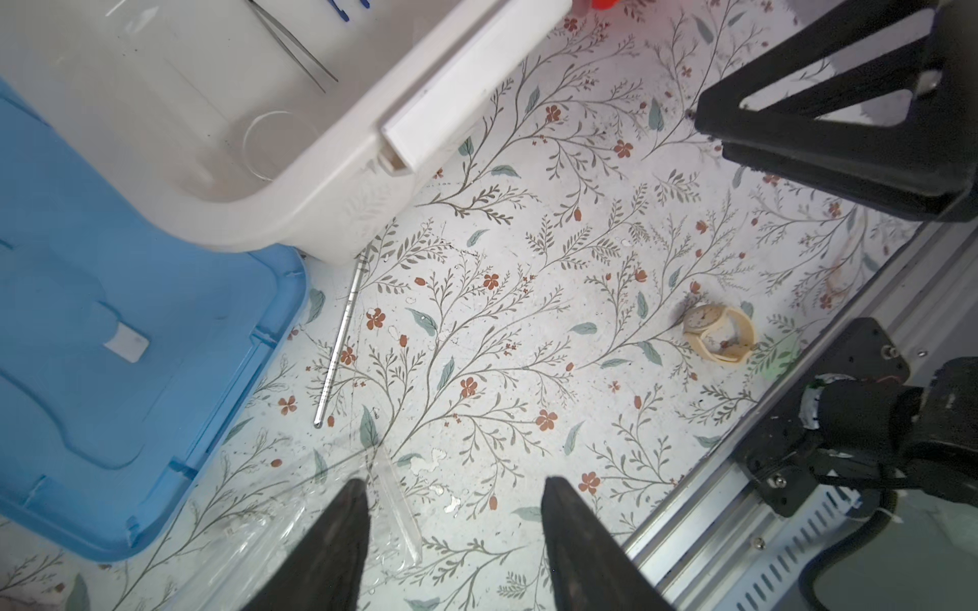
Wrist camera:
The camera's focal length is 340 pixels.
### Which would survive longer if the image were gradually cropped from the left: the beige wristwatch at (x=704, y=316) or the blue lid at (x=113, y=429)?
the beige wristwatch

### If the camera were pointing due north, would the blue lid at (x=113, y=429) be west or east of the beige wristwatch at (x=704, y=316)?
west

